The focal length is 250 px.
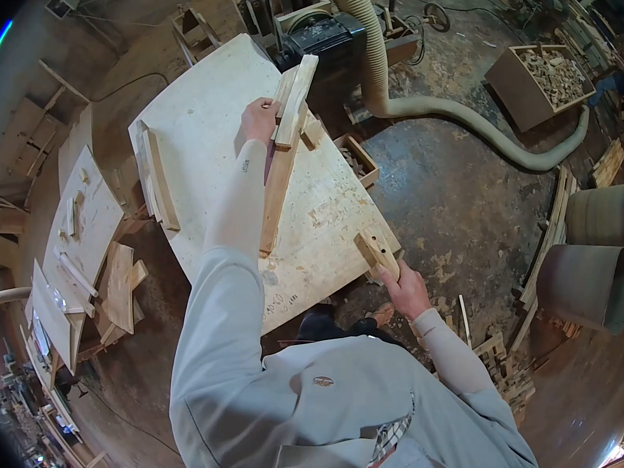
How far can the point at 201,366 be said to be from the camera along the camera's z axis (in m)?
0.20

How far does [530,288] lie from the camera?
120.6cm

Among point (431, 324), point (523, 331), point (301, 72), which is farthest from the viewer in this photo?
point (523, 331)

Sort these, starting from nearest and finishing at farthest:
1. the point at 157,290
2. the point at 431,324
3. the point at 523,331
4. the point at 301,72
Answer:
the point at 431,324, the point at 301,72, the point at 523,331, the point at 157,290

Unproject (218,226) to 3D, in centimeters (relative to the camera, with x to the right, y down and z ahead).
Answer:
(-14.8, -1.2, 37.5)

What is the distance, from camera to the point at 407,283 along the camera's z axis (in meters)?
0.50

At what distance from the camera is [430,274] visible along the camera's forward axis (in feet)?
4.74

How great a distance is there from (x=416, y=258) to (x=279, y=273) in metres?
1.14

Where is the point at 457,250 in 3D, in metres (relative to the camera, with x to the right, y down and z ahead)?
(0.941, 0.105, 1.409)

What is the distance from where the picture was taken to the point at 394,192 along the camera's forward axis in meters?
1.47

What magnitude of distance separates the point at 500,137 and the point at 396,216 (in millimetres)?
1094

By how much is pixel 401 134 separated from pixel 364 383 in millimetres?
1553

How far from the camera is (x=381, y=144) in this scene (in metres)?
1.49

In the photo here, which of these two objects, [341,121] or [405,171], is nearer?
[341,121]

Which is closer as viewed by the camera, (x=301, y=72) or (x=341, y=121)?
(x=301, y=72)

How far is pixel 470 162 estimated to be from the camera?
142.3 centimetres

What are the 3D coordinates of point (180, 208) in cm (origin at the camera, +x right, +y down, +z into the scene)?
(-36.2, -7.1, 61.3)

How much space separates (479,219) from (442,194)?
33.6 cm

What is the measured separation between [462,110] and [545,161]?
848 millimetres

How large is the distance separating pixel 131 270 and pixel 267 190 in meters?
0.64

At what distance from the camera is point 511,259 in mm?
1376

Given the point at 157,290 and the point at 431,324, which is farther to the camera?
the point at 157,290

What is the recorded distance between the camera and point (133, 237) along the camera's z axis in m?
1.62
